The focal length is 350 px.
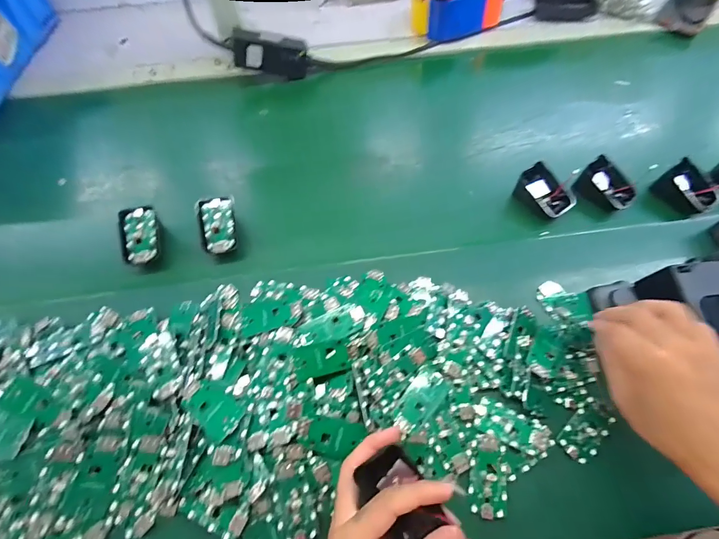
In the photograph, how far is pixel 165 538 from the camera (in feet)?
0.984

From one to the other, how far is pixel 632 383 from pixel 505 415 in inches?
4.22

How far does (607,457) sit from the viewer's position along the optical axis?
31.9 centimetres

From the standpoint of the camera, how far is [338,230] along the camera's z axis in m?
0.757

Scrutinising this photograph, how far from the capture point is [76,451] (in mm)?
303

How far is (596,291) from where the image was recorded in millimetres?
382

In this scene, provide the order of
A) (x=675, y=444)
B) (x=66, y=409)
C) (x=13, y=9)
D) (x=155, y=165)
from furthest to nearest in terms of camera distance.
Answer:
(x=13, y=9) → (x=155, y=165) → (x=66, y=409) → (x=675, y=444)

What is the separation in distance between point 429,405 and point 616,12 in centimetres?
80.8

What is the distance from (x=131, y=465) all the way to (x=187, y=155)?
0.472 metres

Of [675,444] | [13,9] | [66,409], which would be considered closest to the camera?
[675,444]

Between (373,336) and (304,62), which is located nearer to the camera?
(373,336)

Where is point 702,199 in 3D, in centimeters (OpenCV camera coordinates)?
(43.4, -8.8, 44.6)

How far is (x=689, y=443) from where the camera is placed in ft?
0.847

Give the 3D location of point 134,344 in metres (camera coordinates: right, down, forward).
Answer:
(-0.227, 0.076, 0.357)

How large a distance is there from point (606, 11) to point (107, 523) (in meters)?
1.054

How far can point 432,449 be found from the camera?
31.8cm

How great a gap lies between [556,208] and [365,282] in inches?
10.41

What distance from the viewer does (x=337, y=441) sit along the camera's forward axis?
1.030 feet

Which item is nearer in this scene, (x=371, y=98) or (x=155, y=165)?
(x=155, y=165)

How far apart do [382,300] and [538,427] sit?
18.9 cm

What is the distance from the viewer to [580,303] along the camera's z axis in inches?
14.99

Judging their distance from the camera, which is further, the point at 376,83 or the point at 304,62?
the point at 376,83

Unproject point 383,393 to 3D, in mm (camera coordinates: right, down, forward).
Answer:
(22, 114, 325)
